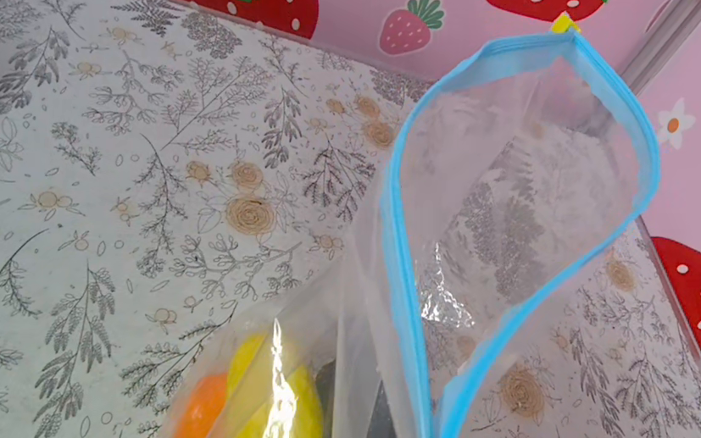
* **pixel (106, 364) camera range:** 38.6 centimeters.
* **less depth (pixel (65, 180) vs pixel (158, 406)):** Pixel (158, 406).
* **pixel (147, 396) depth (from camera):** 38.1 centimeters.
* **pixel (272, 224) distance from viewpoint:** 49.3 centimeters.
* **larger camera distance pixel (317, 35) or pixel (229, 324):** Pixel (317, 35).
